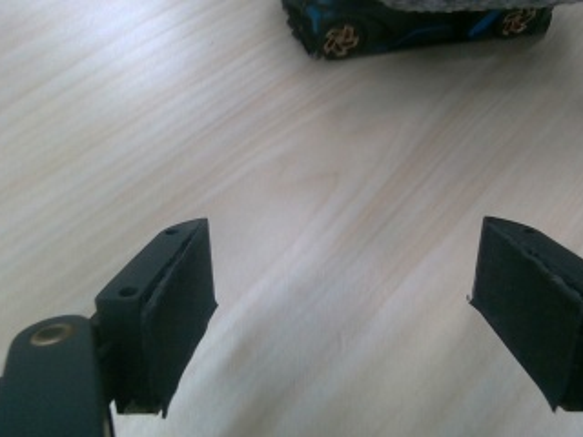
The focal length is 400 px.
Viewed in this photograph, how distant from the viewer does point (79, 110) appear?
0.18m

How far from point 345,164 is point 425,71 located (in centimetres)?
6.8

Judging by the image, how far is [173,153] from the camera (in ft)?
0.55

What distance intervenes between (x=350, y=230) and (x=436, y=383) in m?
0.06

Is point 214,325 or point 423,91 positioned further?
point 423,91

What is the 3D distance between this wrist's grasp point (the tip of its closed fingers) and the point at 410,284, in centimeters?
4.3

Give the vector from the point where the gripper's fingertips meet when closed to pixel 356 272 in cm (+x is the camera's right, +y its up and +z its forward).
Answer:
(1.0, -1.2, 3.0)

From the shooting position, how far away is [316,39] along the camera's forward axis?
0.18 m

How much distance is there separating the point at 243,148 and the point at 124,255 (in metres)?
0.06

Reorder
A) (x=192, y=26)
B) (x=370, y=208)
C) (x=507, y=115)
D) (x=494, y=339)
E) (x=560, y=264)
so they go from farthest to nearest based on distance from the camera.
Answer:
(x=192, y=26) → (x=507, y=115) → (x=370, y=208) → (x=494, y=339) → (x=560, y=264)

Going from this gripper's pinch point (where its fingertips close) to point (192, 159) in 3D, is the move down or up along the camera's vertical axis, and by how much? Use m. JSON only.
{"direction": "up", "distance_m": 0.032}

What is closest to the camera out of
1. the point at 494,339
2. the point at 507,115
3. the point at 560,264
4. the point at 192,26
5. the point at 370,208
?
the point at 560,264

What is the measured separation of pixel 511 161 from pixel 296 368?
12.3cm

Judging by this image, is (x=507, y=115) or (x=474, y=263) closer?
(x=474, y=263)

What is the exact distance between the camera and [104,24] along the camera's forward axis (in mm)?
205

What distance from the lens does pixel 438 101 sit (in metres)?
0.18

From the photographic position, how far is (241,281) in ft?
0.47

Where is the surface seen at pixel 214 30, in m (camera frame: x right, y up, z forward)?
(-0.039, 0.096, 0.202)

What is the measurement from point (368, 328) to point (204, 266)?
0.07m

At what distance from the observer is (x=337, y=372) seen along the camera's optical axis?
0.13 meters

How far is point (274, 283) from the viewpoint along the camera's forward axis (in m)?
0.14

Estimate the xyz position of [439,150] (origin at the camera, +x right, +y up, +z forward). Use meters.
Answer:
(0.064, 0.029, 0.167)

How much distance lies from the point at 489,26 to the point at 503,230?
159mm

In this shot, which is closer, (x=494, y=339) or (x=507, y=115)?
(x=494, y=339)

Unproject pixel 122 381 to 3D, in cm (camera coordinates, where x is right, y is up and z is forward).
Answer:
(-2.9, -2.9, 7.0)

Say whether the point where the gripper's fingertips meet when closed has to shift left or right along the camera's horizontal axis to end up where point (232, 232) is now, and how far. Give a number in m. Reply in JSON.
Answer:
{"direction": "left", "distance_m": 0.036}

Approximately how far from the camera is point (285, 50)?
0.640 feet
